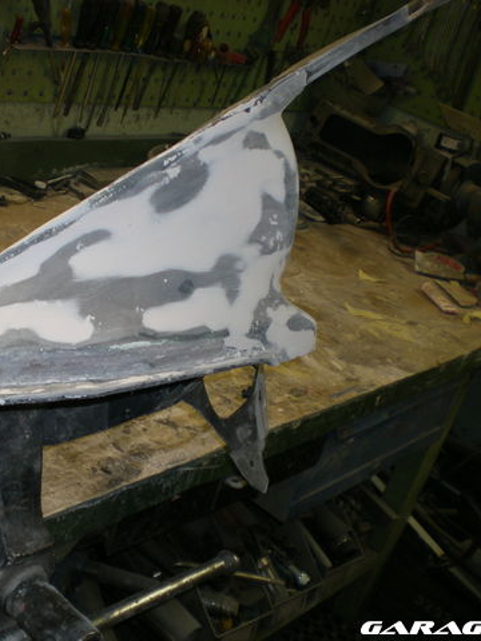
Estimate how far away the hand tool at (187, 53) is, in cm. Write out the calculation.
Edges: (209, 27), (157, 104)
Actual size across the view ~ 19.5 cm
Apparent size = sqrt((209 - 157)**2 + (104 - 27)**2) = 93 px
Focal length ~ 940 px
Distance = focal length * actual size / apparent size = 940 * 19.5 / 93 = 197.1 cm
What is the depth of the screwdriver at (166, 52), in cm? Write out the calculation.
Edges: (173, 4), (156, 111)
Actual size across the view ~ 22.5 cm
Apparent size = sqrt((173 - 156)**2 + (111 - 4)**2) = 108 px
Distance = focal length * actual size / apparent size = 940 * 22.5 / 108 = 195.8 cm
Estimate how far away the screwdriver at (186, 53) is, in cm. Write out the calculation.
Edges: (200, 11), (163, 104)
Actual size across the view ~ 21.1 cm
Apparent size = sqrt((200 - 163)**2 + (104 - 11)**2) = 100 px
Distance = focal length * actual size / apparent size = 940 * 21.1 / 100 = 198.3 cm
